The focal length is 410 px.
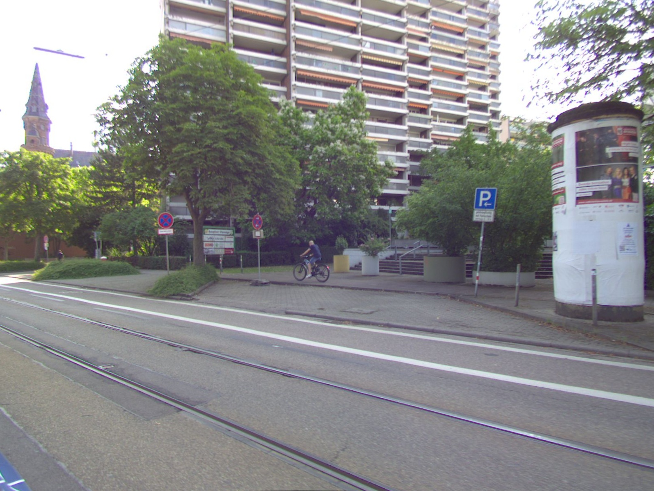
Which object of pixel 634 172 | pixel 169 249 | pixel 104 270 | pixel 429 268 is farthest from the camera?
pixel 169 249

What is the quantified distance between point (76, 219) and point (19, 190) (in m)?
4.85

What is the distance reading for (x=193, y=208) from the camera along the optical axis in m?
35.6

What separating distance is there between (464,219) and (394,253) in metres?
5.68

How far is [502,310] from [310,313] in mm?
4721

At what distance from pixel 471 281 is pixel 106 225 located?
3588 cm

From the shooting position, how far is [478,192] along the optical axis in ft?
47.0

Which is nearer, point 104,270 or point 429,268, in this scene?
point 429,268

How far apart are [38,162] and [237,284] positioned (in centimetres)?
2602

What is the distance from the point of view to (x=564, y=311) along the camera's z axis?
9335 mm

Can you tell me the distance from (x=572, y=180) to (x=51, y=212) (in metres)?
35.3

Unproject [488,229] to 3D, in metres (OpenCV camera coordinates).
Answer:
(5.80, -0.56, 15.02)

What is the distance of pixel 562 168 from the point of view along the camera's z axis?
14077mm

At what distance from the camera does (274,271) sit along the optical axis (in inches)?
1075

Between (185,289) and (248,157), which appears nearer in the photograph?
(185,289)

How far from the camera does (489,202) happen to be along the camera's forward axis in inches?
507

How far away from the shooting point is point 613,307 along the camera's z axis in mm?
9678

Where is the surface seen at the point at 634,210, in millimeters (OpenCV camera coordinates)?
(5804, -642, 8008)

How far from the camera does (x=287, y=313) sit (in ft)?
34.0

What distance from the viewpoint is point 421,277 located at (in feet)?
64.6

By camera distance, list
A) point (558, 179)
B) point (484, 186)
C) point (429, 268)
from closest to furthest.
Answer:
point (558, 179), point (484, 186), point (429, 268)

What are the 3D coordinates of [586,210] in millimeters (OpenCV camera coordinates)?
(7301, -966, 11873)

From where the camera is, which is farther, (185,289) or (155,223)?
(155,223)
